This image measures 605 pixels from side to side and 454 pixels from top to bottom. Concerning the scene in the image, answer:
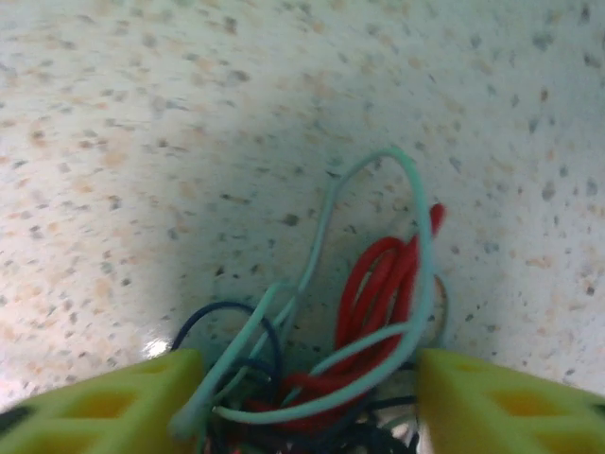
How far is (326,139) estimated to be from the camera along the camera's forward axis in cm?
8.9

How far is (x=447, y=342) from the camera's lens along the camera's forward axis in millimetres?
95

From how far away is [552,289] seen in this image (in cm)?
9.1

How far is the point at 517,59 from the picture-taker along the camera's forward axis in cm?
8.4

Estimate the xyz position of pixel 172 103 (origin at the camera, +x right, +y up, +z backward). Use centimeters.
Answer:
(-3.2, 3.1, -9.0)

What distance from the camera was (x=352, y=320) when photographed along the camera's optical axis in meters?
0.10

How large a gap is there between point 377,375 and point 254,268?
4.0cm

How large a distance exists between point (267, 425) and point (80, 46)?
10.2 cm

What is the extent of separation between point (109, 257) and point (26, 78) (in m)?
0.05

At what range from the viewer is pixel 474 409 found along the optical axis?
0.07 meters

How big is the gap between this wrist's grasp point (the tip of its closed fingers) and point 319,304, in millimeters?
16

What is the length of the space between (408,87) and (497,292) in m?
0.06

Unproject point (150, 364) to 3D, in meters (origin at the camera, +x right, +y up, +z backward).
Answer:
(-0.034, -0.030, -0.083)

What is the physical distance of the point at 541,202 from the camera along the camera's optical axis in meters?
0.09

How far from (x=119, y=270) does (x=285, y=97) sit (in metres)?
0.06

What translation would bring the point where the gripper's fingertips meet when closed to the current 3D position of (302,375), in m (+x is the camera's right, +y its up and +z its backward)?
(-0.002, -0.002, -0.001)

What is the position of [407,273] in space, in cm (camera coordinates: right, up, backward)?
(2.6, -1.1, -9.2)

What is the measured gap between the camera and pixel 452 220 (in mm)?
90

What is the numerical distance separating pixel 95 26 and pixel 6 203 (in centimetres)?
5.2

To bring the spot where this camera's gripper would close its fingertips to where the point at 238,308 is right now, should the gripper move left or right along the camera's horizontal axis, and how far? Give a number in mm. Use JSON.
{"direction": "left", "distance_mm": 19}

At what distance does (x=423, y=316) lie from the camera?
92mm
